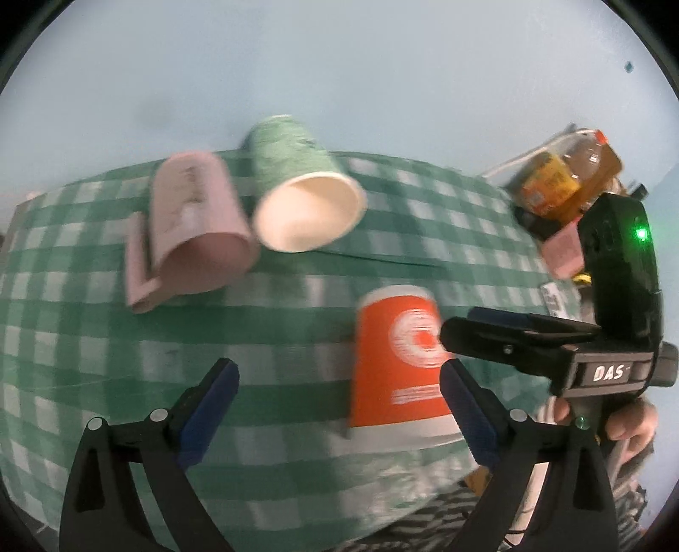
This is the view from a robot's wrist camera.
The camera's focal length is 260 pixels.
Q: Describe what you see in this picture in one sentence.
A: A pink mug, a green cup and an orange cup sit on a green and white checked tablecloth, with black gripper fingers in the foreground and a hand holding a black device at the right.
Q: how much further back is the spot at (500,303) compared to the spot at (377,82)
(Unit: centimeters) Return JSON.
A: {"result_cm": 7.2}
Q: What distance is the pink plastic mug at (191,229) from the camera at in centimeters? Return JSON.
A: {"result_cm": 13.2}
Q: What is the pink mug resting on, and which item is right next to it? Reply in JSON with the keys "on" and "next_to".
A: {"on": "green and white checked tablecloth", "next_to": "green cup"}
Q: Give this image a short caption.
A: Gripper above cups on a checked tablecloth
